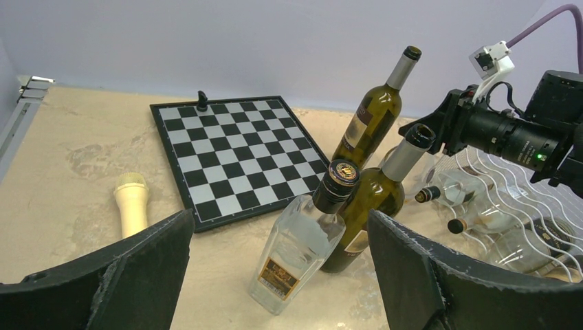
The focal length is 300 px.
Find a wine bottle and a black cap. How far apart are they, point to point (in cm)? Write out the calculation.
Wine bottle: pixel (379, 108), depth ≈ 53.8 cm
Black cap: pixel (419, 135), depth ≈ 31.3 cm
Difference in the image plane ≈ 7.7 cm
Depth difference = 53.8 − 31.3 = 22.5 cm
Straight-line distance = √(difference in the image plane² + depth difference²) = √(7.7² + 22.5²) = 23.8 cm
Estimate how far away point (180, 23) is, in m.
0.59
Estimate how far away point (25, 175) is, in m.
0.46
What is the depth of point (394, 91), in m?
0.52
